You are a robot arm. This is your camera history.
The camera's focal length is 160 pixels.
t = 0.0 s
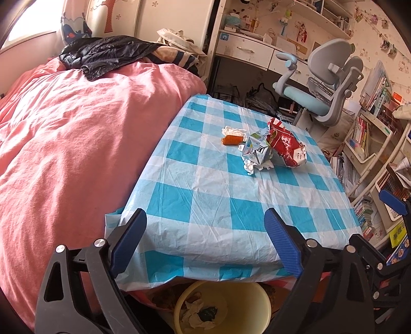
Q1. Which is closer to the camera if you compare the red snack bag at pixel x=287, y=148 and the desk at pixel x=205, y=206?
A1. desk

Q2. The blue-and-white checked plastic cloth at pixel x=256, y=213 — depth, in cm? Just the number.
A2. 22.0

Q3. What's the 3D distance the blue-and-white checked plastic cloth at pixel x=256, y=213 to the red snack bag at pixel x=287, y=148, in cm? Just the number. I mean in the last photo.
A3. 18.2

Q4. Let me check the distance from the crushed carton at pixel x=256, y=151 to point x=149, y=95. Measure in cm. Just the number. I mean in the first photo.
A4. 29.0

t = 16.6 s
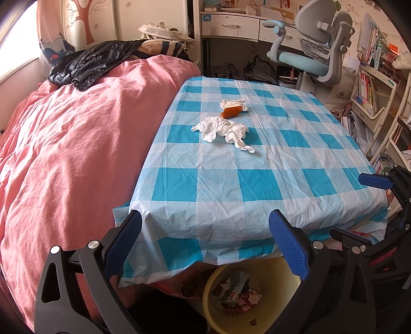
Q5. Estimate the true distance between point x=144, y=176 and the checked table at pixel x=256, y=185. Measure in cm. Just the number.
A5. 15.4

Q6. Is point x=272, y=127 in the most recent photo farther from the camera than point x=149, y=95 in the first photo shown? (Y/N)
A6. N

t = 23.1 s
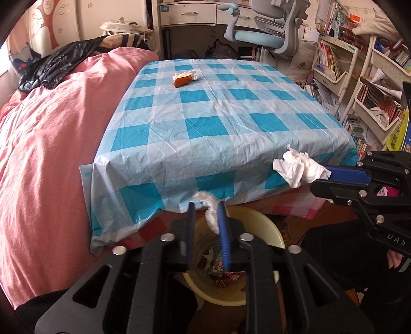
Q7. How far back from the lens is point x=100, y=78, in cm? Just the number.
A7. 30.3

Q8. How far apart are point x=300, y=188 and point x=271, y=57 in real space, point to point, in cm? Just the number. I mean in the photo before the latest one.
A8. 80.9

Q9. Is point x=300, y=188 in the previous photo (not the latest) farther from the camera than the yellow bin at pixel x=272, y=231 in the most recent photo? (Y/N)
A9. N

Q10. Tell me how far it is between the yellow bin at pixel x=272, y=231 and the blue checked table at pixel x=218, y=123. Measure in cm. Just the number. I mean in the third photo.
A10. 25.4

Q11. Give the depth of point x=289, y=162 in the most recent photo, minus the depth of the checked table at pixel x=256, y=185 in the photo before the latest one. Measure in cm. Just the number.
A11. -8.3

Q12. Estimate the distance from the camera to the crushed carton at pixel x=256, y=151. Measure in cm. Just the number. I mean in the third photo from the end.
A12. 28.1

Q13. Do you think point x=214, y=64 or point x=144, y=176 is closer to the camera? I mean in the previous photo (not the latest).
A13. point x=144, y=176

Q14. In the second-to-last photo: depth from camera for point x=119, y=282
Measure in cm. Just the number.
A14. 15.1

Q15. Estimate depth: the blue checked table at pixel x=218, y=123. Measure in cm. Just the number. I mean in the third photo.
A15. 23.3

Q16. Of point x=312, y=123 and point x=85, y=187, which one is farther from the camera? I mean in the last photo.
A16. point x=312, y=123

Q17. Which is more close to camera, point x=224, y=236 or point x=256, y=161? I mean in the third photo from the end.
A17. point x=224, y=236

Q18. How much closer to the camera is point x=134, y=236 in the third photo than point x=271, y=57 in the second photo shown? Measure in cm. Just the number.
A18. 44.2

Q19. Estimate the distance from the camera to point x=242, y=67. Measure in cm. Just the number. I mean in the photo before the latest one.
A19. 139.4

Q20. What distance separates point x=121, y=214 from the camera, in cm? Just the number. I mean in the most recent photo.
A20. 19.3

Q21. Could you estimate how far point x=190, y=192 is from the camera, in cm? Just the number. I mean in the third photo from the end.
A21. 22.4

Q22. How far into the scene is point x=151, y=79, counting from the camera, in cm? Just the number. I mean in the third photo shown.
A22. 36.5

